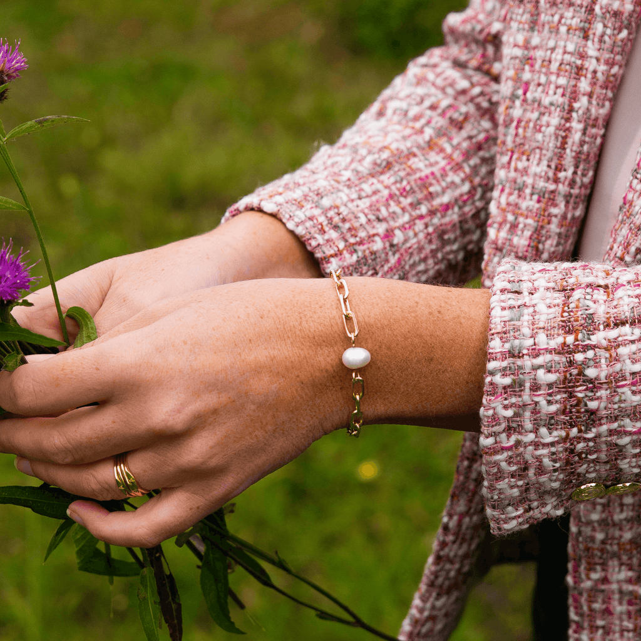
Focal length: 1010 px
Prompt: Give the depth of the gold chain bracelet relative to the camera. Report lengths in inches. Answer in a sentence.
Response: Judging by eye, the gold chain bracelet is 14.6in from the camera.

